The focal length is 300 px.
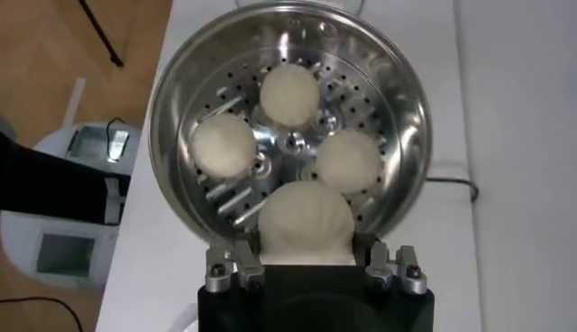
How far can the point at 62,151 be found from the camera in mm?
1039

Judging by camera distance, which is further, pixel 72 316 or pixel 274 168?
pixel 72 316

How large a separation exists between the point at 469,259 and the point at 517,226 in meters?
0.108

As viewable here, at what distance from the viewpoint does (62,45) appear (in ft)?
4.644

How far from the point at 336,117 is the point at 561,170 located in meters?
0.409

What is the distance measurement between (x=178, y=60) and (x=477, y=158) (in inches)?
20.35

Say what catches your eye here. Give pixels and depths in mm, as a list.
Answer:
- steamer (410, 117): 331 mm

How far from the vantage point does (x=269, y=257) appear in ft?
0.751

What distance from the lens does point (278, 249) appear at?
228 mm

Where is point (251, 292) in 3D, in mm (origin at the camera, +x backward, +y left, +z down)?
(-145, 20, 60)

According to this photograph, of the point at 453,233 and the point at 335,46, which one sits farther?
the point at 453,233

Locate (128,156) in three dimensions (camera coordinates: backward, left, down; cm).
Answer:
(-106.6, 58.6, -4.6)

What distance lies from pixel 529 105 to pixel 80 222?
1189mm

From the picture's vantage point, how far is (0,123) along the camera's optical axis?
70.3 cm

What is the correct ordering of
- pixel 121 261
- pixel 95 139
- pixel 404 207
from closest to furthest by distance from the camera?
pixel 404 207 → pixel 121 261 → pixel 95 139

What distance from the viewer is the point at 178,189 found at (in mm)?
325

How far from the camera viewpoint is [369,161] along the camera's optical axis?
335mm

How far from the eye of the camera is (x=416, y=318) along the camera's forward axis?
0.431 ft
